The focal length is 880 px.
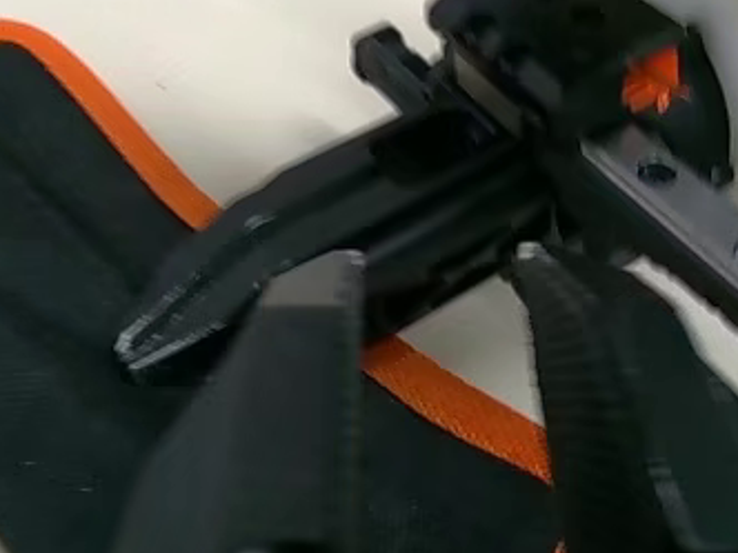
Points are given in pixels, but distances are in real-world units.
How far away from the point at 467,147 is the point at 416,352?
40 mm

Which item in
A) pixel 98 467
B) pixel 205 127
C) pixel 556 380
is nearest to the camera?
pixel 556 380

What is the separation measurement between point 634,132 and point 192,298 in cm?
8.4

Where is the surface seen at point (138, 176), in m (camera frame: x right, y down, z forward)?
(-0.048, -0.021, 0.183)

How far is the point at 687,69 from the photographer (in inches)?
6.16

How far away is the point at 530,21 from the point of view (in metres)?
0.157

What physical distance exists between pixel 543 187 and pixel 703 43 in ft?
0.125

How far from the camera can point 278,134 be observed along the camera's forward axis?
8.15 inches

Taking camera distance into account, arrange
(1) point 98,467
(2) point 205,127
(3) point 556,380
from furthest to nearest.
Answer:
1. (2) point 205,127
2. (1) point 98,467
3. (3) point 556,380

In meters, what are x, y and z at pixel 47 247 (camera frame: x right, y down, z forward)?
(-0.060, -0.006, 0.165)

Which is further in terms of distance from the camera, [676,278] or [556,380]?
[676,278]

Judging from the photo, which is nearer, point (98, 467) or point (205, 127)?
point (98, 467)

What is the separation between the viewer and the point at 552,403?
0.083 m

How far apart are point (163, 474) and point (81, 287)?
103 mm

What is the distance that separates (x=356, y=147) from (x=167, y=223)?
0.135ft

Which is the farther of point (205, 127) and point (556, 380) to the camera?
point (205, 127)

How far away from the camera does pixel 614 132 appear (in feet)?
0.507

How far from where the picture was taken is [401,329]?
6.51 inches

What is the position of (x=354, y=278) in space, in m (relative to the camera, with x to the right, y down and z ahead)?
(-0.002, 0.000, 0.091)

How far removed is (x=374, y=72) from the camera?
19.4 centimetres

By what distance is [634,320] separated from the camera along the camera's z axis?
0.079 metres

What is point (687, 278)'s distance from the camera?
144mm
